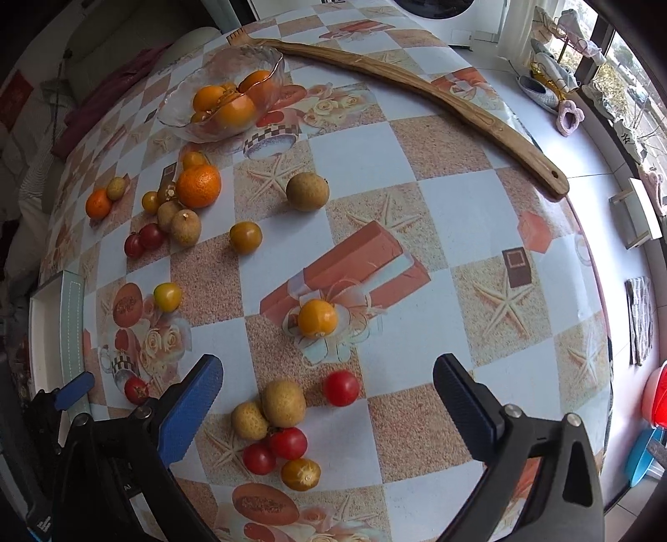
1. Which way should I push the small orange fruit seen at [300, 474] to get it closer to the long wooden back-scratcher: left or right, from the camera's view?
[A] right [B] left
A
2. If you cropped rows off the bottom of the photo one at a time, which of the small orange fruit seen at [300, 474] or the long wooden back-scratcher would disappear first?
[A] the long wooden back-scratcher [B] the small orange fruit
B
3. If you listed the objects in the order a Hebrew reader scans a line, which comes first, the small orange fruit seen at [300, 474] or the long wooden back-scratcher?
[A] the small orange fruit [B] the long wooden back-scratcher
B
